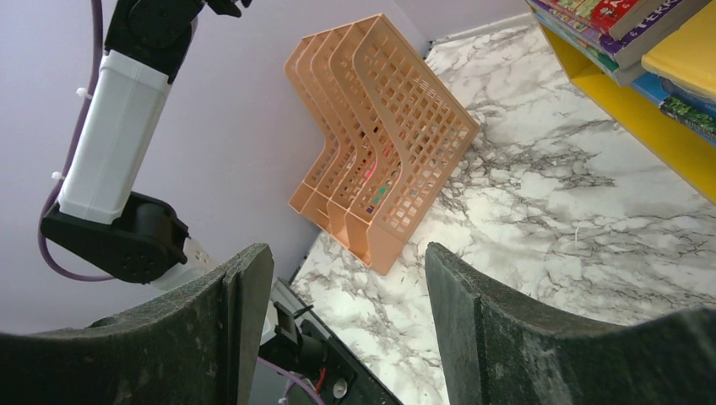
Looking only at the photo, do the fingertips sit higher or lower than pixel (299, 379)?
Higher.
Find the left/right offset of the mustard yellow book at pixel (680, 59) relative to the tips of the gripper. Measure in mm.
232 mm to the right.
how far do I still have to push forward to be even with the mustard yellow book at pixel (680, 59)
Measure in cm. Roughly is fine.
16 cm.
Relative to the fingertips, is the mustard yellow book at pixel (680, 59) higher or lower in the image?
Higher.
